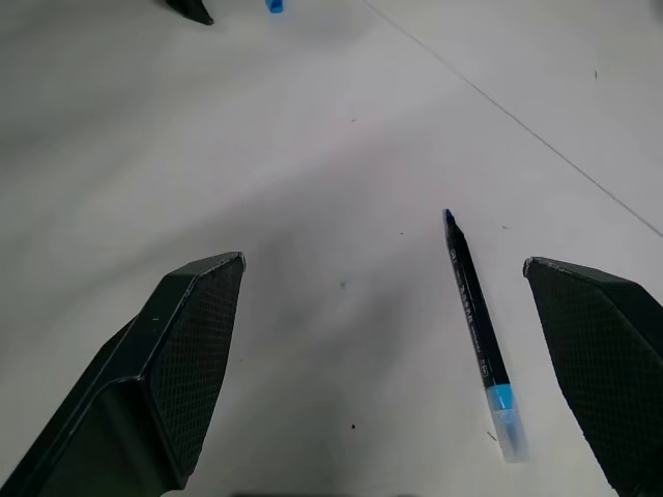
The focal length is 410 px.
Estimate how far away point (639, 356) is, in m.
0.06
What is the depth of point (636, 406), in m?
0.06
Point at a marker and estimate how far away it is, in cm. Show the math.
Location: (484, 341)
Endpoints: (453, 217), (517, 461)
Apparent size = sqrt((517 - 453)**2 + (461 - 217)**2) = 252 px
Actual size ~ 13.7 cm
Distance from the camera = focal length * actual size / apparent size = 410 * 13.7 / 252 = 22.3 cm
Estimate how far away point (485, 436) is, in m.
0.19
